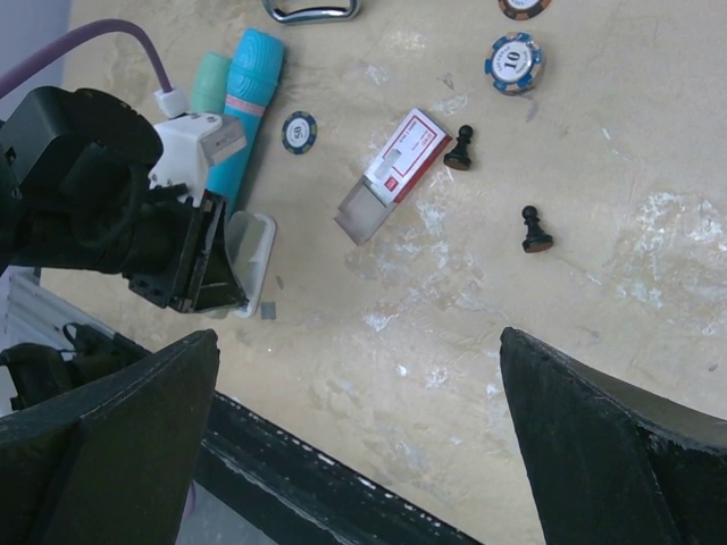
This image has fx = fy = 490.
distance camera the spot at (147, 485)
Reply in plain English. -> Roughly 99 millimeters from the viewpoint.
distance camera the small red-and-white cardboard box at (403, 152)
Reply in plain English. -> Roughly 395 millimeters from the viewpoint.
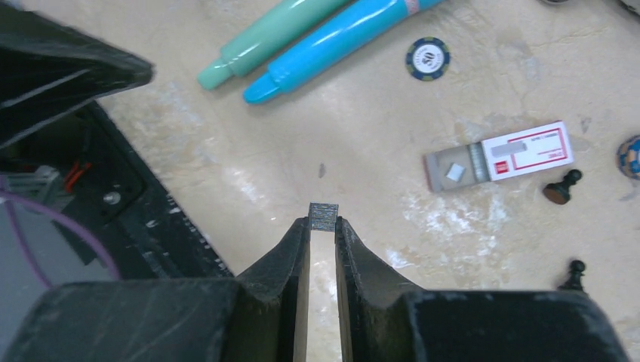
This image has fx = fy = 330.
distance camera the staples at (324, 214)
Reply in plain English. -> Roughly 150 millimeters from the viewpoint.
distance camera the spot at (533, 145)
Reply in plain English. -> Roughly 278 millimeters from the viewpoint.
